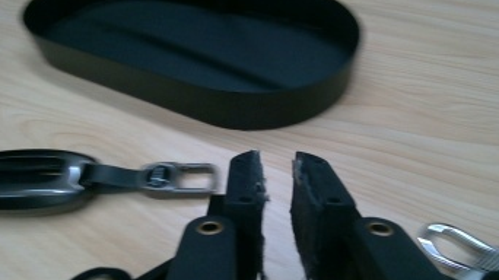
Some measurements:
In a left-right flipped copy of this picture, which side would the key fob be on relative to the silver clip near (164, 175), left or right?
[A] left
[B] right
B
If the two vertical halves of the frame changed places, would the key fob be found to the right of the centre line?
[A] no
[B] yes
B
